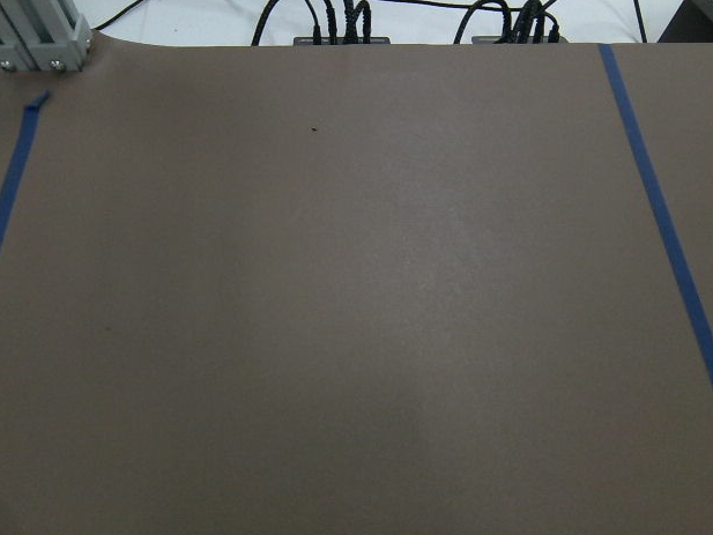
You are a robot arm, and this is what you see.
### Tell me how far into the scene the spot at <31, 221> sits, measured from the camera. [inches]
Roughly 12.4 inches from the viewpoint.

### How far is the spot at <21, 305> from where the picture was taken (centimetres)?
Depth: 29.2 centimetres.

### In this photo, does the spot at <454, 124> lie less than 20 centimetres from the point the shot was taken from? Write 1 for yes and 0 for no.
0

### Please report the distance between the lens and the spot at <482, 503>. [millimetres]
Approximately 254 millimetres.

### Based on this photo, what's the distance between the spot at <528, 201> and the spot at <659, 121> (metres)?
It comes to 0.121 metres.

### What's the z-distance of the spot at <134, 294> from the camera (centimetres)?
Around 29.7 centimetres.

